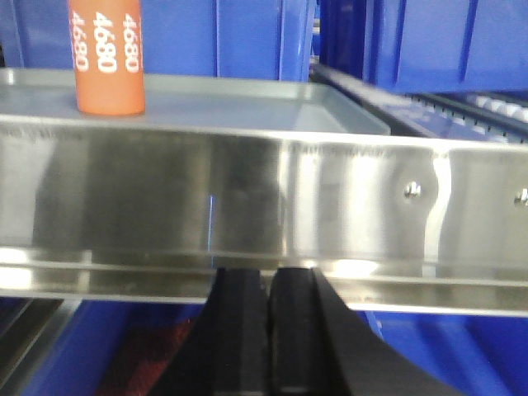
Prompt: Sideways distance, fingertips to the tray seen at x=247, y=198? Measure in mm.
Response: The left-right offset of the tray seen at x=247, y=198 with respect to the end effector is 7 mm to the left.

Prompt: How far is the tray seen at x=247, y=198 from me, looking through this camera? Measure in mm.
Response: The depth of the tray seen at x=247, y=198 is 211 mm.

